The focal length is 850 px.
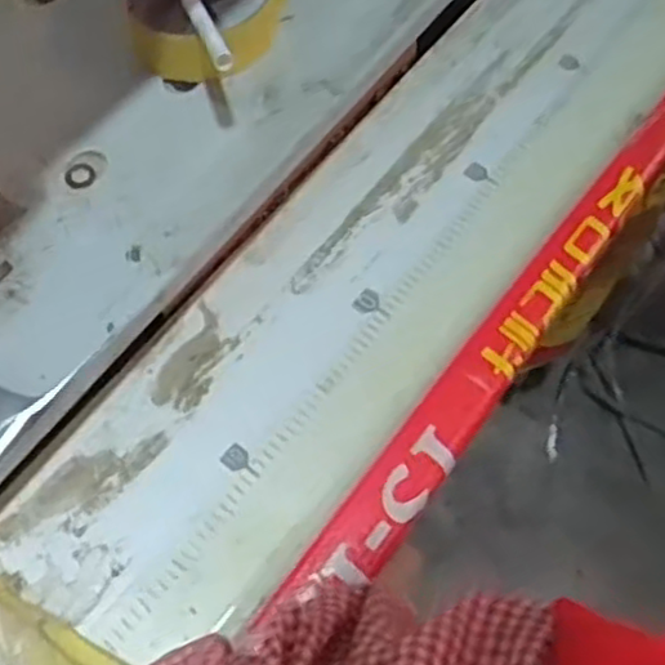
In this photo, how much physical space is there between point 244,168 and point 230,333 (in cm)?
8.1

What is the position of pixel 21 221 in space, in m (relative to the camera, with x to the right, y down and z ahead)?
(-0.141, -0.050, 0.371)

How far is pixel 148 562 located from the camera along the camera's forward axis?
0.365 metres

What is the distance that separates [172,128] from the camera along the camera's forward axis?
1.303 feet

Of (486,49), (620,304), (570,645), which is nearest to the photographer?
(570,645)

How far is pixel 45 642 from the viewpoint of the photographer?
334 mm

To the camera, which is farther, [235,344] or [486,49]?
[486,49]

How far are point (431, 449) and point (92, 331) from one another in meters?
0.158

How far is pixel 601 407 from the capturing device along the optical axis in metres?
1.245

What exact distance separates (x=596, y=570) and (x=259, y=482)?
933 mm

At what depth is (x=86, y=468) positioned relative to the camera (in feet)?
1.242

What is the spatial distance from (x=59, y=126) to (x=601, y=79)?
306mm

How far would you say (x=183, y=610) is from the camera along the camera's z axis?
0.356 m

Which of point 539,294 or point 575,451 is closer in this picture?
point 539,294

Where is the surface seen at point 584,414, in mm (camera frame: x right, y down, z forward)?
(345, 109, 1238)

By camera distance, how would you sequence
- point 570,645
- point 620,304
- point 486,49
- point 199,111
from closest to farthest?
point 570,645
point 199,111
point 486,49
point 620,304

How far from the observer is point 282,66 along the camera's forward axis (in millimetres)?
418

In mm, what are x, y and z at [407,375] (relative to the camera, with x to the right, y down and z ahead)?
(34, 19, 404)

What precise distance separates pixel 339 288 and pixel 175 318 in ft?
0.272

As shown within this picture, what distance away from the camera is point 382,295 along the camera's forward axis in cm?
42.6

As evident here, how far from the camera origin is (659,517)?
1.234 m

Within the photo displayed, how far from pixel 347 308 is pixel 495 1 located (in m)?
0.239

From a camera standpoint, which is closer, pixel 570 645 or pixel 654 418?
pixel 570 645
